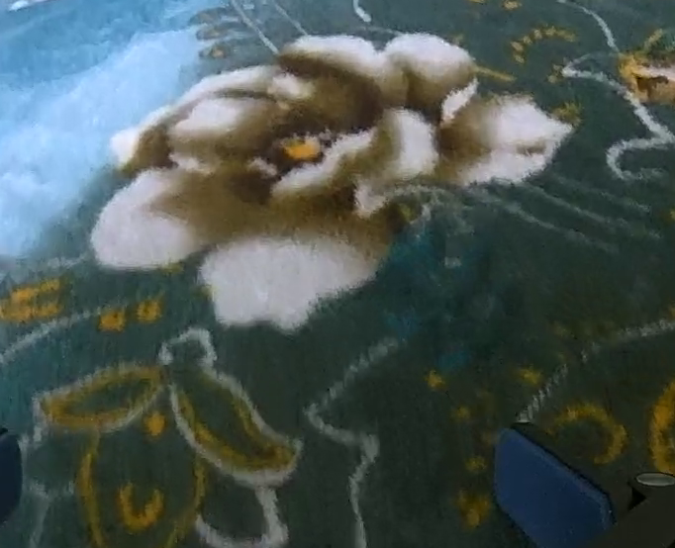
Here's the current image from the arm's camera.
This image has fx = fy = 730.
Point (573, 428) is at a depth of 153mm.
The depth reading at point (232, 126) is 269mm.
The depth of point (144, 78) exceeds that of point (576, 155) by 100mm.
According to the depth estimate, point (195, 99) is 291mm from the camera.
